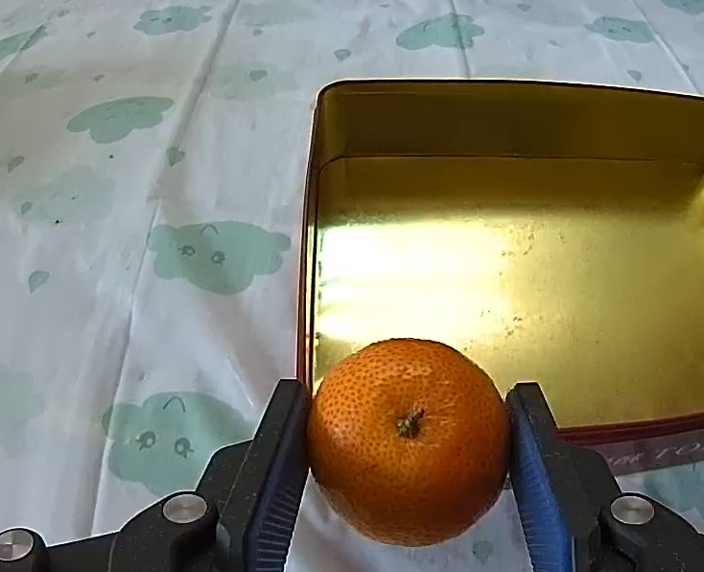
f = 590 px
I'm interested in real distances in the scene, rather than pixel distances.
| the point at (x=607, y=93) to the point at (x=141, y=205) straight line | 24.5 cm |
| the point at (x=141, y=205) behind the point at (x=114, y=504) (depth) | 9.0 cm |
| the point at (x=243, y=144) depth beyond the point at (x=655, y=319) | 7.5 cm |
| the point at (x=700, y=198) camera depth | 28.8 cm |
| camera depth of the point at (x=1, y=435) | 21.3 cm |
